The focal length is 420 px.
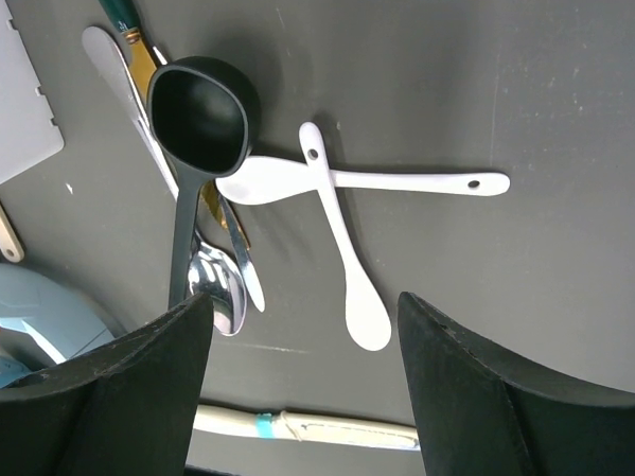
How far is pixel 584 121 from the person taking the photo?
0.15 meters

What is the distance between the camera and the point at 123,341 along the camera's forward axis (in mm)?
96

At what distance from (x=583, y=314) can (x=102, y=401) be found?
0.21 m

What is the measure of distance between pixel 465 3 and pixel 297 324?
0.608ft

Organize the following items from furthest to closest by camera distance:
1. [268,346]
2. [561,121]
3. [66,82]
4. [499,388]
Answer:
1. [268,346]
2. [66,82]
3. [561,121]
4. [499,388]

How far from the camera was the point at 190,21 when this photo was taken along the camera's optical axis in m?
0.17

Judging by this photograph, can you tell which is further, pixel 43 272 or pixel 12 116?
pixel 43 272

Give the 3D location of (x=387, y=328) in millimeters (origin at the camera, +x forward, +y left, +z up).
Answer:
(223, -38, -48)

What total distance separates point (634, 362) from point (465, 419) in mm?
178

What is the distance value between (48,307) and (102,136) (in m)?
0.13

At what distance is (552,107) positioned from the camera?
6.10 inches

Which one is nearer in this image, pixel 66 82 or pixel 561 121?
pixel 561 121

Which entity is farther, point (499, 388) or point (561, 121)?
point (561, 121)

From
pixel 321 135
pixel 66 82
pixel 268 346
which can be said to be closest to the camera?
pixel 321 135

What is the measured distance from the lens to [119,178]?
0.23 m

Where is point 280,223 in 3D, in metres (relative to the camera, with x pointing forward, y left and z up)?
(0.216, 0.019, 0.008)

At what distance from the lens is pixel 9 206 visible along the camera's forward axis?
0.869 ft

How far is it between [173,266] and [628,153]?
0.22 metres

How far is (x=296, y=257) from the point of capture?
0.741 feet

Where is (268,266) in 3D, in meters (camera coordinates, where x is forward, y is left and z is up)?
(0.235, 0.028, -0.016)

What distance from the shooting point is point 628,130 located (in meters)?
0.15

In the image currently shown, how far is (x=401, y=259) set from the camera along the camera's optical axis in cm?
20.9

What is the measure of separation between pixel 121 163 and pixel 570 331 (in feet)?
0.81
